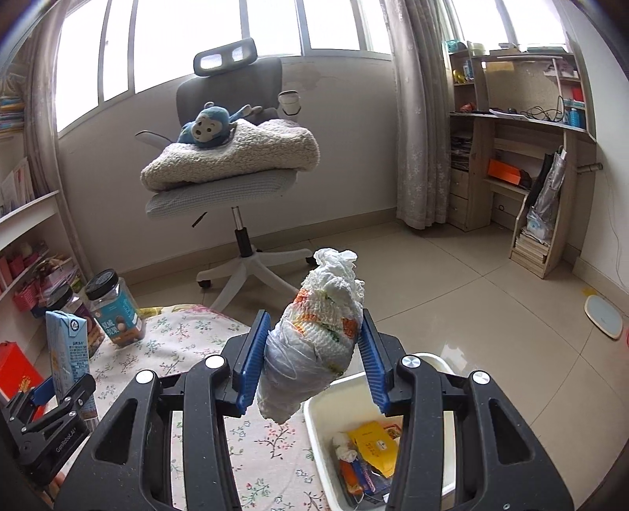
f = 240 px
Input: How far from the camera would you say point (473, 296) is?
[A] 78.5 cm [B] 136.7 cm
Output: [A]
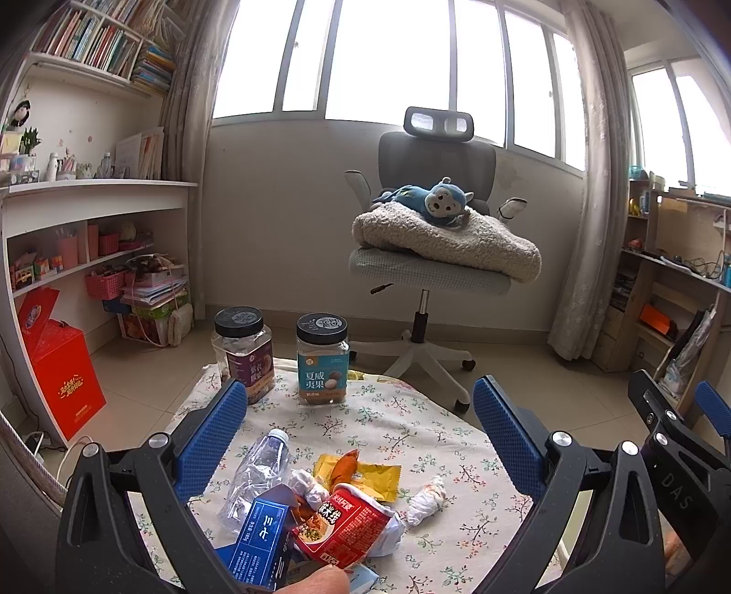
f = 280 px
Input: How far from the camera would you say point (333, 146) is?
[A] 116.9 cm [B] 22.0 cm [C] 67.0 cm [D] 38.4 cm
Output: [A]
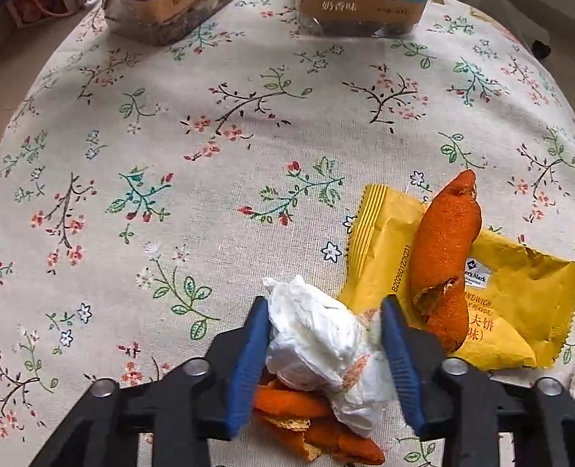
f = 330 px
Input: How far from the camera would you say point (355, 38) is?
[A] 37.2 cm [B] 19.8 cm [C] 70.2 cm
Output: [B]
